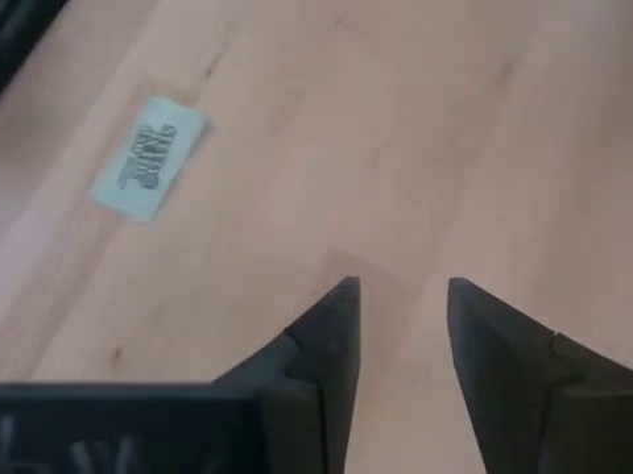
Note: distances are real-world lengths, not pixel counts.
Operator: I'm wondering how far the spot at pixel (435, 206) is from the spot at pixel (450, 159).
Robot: Roughly 2.5 centimetres
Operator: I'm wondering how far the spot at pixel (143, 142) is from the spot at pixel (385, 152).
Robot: Roughly 12.1 centimetres
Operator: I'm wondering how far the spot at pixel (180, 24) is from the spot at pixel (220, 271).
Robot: Roughly 13.8 centimetres
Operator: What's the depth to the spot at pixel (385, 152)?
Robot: Roughly 21.2 centimetres
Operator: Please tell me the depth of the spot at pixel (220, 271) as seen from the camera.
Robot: Roughly 20.6 centimetres
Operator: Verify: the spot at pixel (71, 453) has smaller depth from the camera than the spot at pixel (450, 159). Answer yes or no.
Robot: Yes
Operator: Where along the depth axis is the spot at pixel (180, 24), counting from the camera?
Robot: Roughly 23.7 centimetres
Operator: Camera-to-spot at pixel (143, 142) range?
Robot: Roughly 22.1 centimetres
